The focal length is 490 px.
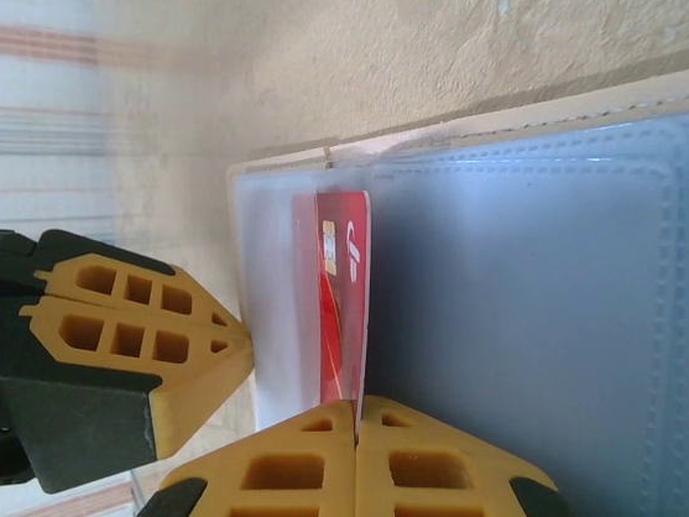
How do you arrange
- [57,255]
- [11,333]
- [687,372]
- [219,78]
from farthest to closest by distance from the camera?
[219,78], [57,255], [11,333], [687,372]

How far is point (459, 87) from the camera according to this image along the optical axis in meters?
0.085

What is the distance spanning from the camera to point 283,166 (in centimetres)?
14.7

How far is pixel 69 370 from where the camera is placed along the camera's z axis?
12.0 centimetres

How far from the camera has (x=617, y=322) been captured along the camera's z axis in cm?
6.0

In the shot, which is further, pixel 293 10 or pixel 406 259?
pixel 293 10

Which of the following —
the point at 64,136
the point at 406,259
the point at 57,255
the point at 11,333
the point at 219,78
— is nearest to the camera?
the point at 406,259

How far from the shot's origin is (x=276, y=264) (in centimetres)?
14.6

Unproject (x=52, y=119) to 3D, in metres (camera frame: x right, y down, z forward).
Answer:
(-0.318, -0.152, 0.532)

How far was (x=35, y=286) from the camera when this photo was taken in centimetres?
13.2

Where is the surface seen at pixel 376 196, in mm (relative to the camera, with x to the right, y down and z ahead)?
(7, -14, 106)

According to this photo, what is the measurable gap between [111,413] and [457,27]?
12.1 centimetres

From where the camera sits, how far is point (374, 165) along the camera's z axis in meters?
0.107

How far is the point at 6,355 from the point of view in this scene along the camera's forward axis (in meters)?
0.116

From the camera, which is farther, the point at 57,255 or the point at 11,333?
the point at 57,255

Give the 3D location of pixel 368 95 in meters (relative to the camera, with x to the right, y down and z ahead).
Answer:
(0.005, -0.036, 0.108)

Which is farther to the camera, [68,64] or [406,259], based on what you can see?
[68,64]

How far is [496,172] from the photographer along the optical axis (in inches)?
2.98

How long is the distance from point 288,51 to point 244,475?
0.375ft

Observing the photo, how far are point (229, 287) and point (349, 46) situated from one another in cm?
12.1

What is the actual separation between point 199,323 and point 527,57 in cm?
11.9

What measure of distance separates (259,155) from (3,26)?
1.699 ft
